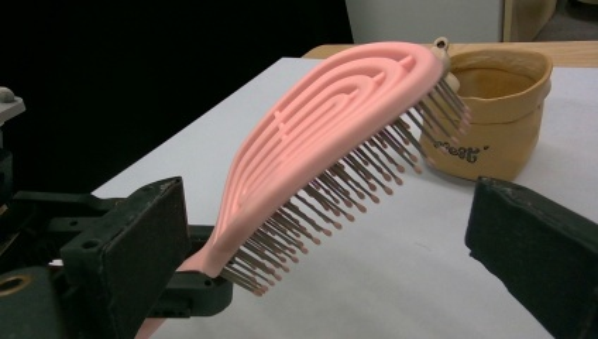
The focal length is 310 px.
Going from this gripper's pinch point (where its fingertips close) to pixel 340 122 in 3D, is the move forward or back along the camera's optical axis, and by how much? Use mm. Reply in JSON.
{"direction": "back", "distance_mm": 21}

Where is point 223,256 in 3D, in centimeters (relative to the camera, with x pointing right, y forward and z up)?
(-2.6, 10.6, -3.0)

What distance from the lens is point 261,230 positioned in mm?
108

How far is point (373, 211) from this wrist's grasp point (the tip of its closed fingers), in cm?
15.2

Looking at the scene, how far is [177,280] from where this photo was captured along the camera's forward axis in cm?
13.3

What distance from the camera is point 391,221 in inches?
9.40

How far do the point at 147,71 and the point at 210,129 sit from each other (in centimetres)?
82.5

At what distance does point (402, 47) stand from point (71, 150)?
119.5cm

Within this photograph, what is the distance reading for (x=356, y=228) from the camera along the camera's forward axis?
0.25 m

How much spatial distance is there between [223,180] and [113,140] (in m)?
0.94

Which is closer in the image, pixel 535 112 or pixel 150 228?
pixel 150 228

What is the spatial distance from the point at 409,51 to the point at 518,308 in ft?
0.52

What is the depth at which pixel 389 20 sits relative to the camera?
1482mm

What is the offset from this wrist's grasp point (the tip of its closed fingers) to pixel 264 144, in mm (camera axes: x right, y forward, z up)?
(-23, 18, 17)

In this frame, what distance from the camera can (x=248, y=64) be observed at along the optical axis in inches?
58.29

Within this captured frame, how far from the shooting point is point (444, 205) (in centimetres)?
23.2

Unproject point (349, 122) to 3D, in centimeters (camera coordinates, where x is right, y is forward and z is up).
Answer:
(1.4, 8.7, 1.3)

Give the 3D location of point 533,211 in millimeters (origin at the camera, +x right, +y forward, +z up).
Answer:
(56, 72, -10)

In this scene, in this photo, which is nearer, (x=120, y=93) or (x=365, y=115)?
(x=365, y=115)

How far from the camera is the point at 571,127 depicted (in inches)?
9.60

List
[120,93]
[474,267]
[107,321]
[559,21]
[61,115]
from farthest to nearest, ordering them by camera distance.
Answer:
[559,21] → [120,93] → [61,115] → [474,267] → [107,321]

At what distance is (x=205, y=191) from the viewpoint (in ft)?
1.18

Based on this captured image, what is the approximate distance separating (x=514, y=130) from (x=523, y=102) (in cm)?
2.0

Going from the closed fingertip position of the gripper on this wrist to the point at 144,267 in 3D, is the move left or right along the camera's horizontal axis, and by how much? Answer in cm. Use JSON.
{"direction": "left", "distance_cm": 4.4}

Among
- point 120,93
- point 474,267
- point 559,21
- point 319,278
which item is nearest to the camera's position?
point 474,267

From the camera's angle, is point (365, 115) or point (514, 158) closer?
point (365, 115)
